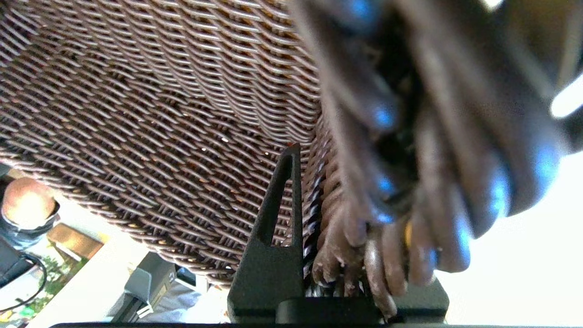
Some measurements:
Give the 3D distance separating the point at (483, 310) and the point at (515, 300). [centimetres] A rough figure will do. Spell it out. four centimetres
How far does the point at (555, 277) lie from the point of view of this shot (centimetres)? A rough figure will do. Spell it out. thirty-four centimetres
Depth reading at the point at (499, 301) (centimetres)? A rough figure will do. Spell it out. thirty-eight centimetres
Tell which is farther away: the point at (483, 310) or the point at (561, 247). the point at (483, 310)
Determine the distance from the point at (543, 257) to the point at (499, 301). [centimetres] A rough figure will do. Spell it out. nine centimetres
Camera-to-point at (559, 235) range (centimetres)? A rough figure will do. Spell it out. thirty centimetres
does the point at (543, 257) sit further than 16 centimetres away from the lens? yep
